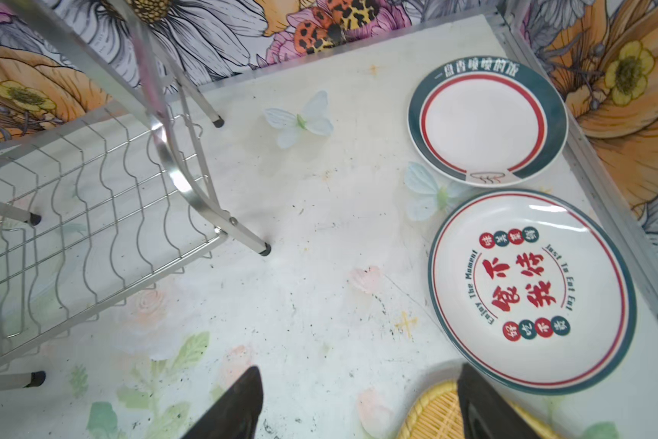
How far apart are the jaw tips and the yellow woven plate at <432, 420> in inches?
8 inches in a straight line.
Fingertips: closer than 16 inches to the red-lettered plate at <532, 288>? (yes/no)
Yes
Going 6 inches along the direction the fingers point: short of the teal-rimmed plate at <488, 121> still? (yes/no)
Yes
how far is the teal-rimmed plate at <488, 121> off the gripper centerline, left or right in inches?
It's 7 inches right.
